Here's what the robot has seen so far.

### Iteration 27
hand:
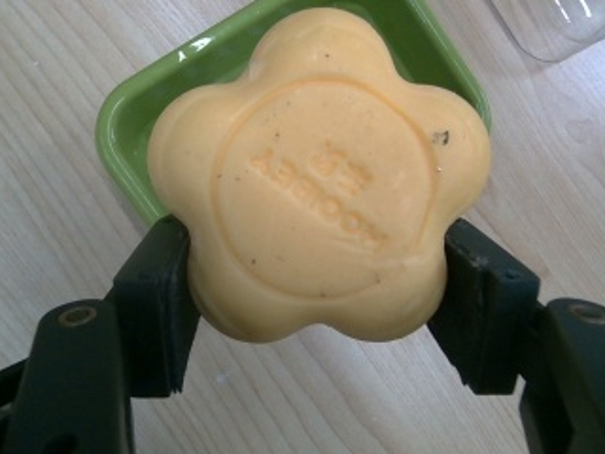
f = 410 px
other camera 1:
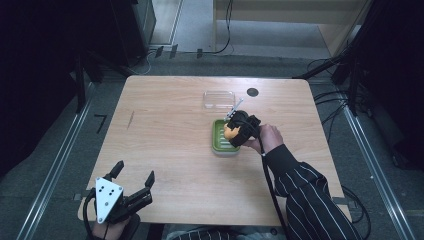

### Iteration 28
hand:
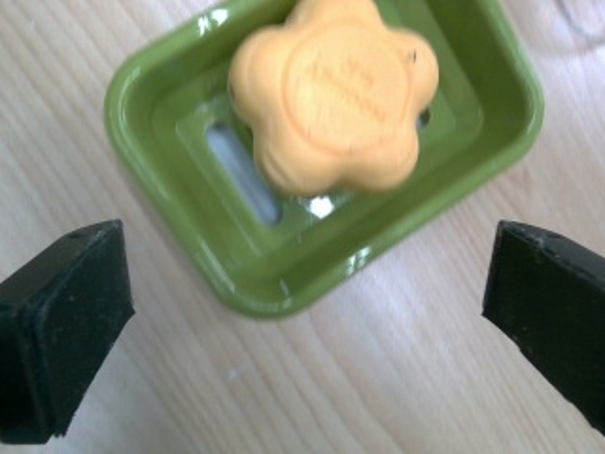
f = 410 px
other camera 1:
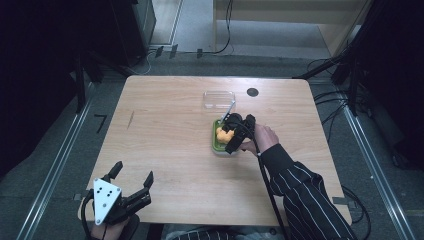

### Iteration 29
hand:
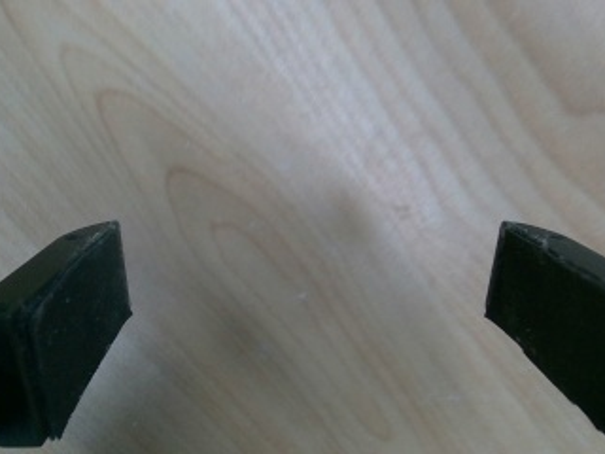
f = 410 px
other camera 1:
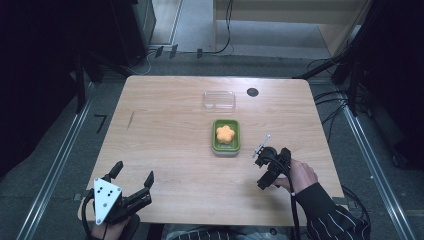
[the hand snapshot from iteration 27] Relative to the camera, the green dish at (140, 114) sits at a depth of 13.9 centimetres.
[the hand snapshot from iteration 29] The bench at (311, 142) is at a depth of 12.9 centimetres.
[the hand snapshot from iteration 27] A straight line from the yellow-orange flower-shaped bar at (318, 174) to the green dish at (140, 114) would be 9.7 centimetres long.
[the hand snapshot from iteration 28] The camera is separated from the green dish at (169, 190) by 11.9 centimetres.
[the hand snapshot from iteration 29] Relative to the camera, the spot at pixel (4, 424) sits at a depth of 6.0 centimetres.
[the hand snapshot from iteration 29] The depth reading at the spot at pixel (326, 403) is 14.5 centimetres.
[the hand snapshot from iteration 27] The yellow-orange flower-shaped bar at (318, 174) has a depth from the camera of 6.8 centimetres.
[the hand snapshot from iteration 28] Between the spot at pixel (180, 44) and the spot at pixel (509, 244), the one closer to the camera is the spot at pixel (509, 244).
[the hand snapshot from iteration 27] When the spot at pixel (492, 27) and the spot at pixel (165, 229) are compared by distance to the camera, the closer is the spot at pixel (165, 229).
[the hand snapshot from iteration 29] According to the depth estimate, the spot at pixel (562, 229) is 14.7 centimetres from the camera.
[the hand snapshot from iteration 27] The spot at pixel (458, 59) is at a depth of 14.3 centimetres.
